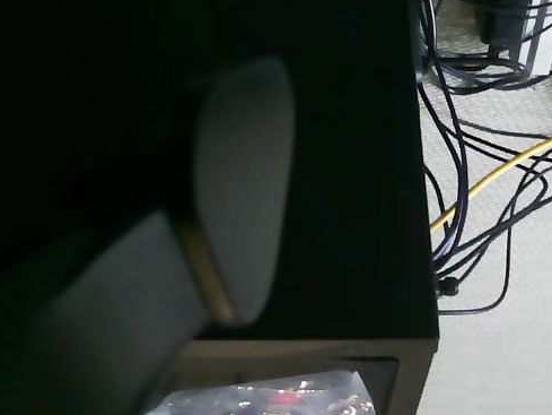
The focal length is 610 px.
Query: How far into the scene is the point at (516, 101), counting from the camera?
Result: The camera is 72.0 cm from the point at (516, 101).
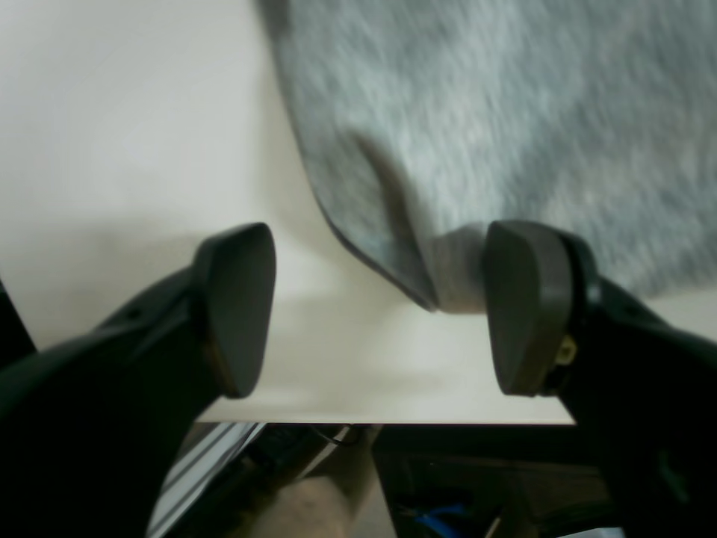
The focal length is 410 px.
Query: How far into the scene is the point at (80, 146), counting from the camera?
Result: The camera is 23.0 cm from the point at (80, 146).
